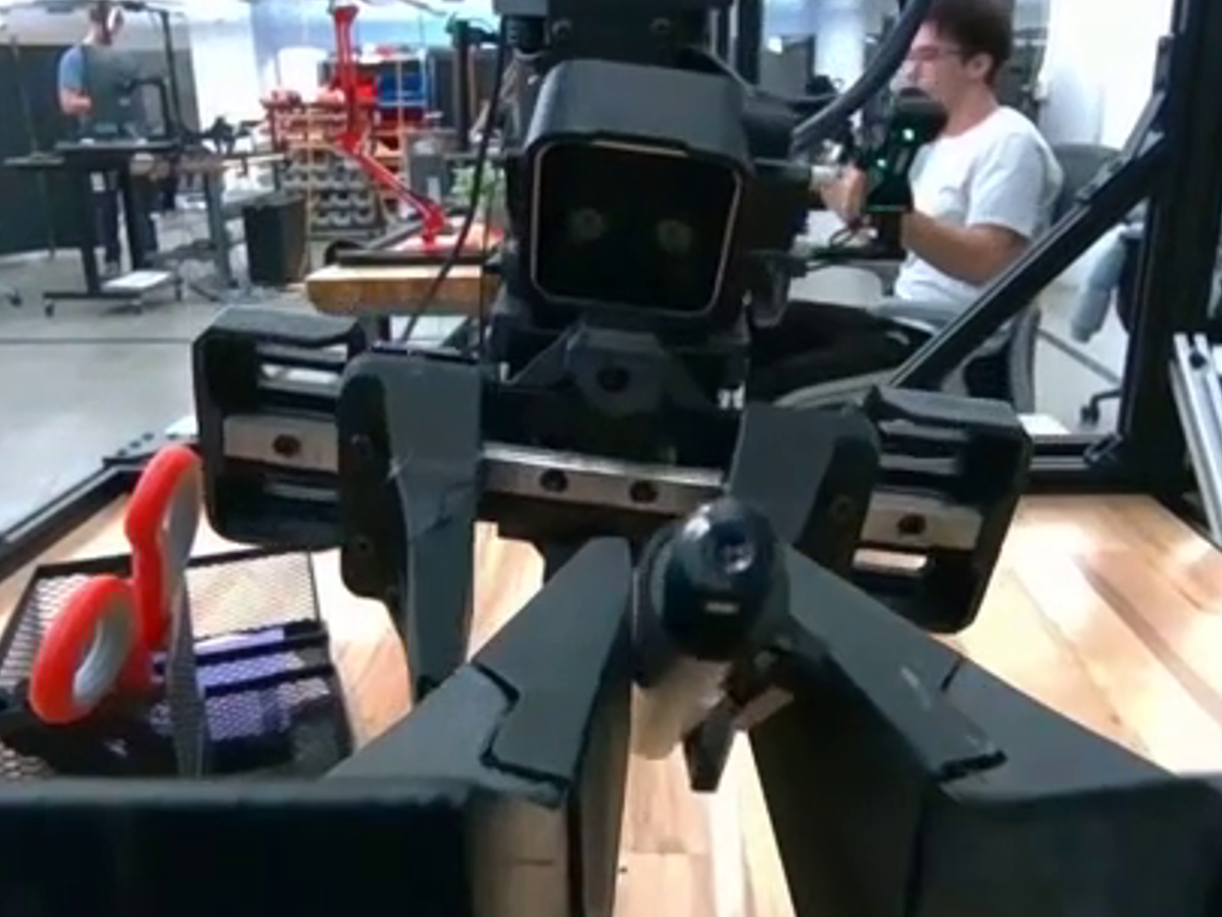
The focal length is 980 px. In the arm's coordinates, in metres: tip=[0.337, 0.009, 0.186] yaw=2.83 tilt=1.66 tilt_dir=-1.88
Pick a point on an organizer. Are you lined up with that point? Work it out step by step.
Organizer: at (242, 716)
Going straight down, the gripper lands: below the image
Offset right in the image: about -0.168 m
Offset up in the image: about 0.262 m
Image right, in the arm's axes = (cos(yaw), sin(yaw)) = (cos(2.83), sin(2.83)) = (-0.952, 0.307)
Image up, in the arm's axes = (-sin(yaw), cos(yaw)) = (-0.307, -0.952)
Move = offset right * image right + offset up * image up = -0.168 * (-0.952, 0.307) + 0.262 * (-0.307, -0.952) = (0.080, -0.301) m
Target = tip + move = (0.337, 0.009) + (0.080, -0.301) = (0.417, -0.292) m
Length of the move = sqrt(0.080^2 + (-0.301)^2) = 0.311 m
Lined up (within 0.02 m)? 0.311 >= 0.02, so no
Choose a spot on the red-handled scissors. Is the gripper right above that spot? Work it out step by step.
Red-handled scissors: at (107, 631)
Going straight down, the gripper lands: below the image
Offset right in the image: about -0.147 m
Offset up in the image: about 0.137 m
Image right, in the arm's axes = (cos(yaw), sin(yaw)) = (cos(2.83), sin(2.83)) = (-0.952, 0.307)
Image up, in the arm's axes = (-sin(yaw), cos(yaw)) = (-0.307, -0.952)
Move = offset right * image right + offset up * image up = -0.147 * (-0.952, 0.307) + 0.137 * (-0.307, -0.952) = (0.098, -0.176) m
Target = tip + move = (0.337, 0.009) + (0.098, -0.176) = (0.435, -0.167) m
Length of the move = sqrt(0.098^2 + (-0.176)^2) = 0.201 m
Lined up (within 0.02 m)? 0.201 >= 0.02, so no
